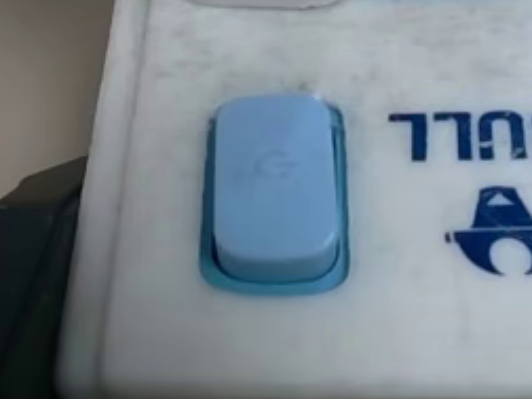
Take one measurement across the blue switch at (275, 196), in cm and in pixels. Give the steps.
True size ~ 1.8 cm
Opposite edges: (275, 96), (275, 294)
Size in pixels = 294 - 96 = 198 px
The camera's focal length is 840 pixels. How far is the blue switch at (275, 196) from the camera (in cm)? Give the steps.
Distance = focal length * true size / size in pixels = 840 * 1.8 / 198 = 7.6 cm
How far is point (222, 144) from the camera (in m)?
0.075
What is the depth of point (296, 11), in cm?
8.8
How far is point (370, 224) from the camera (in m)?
0.074
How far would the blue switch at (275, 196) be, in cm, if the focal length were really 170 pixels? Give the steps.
Distance = focal length * true size / size in pixels = 170 * 1.8 / 198 = 1.5 cm
